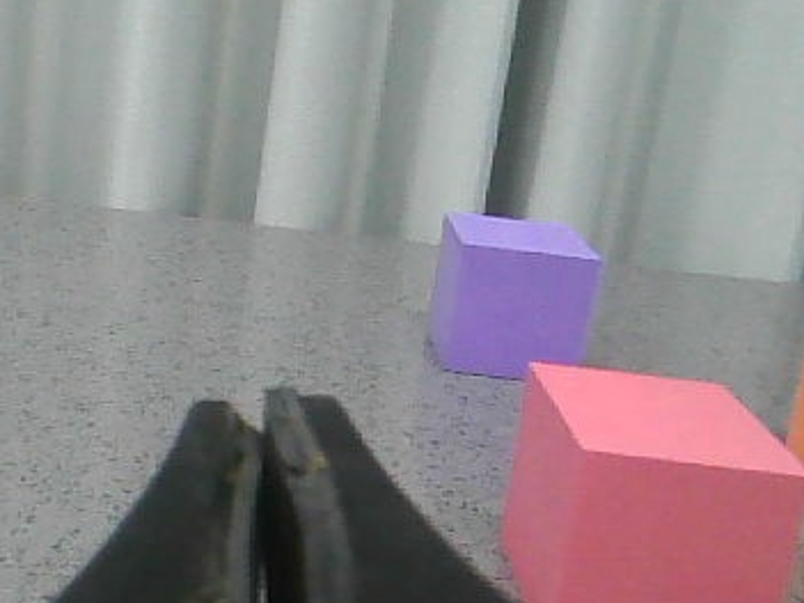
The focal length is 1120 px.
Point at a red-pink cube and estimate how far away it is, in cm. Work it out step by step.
Pixel: (651, 512)
Endpoints: (506, 500), (798, 542)
Size in pixels = √((798 - 506)² + (542 - 500)²) = 295 px
True size ≈ 8.4 cm
Depth = focal length × true size / size in pixels = 1120 × 8.4 / 295 = 31.9 cm
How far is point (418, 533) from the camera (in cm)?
8.9
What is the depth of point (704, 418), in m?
0.322
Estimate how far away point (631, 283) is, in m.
0.679
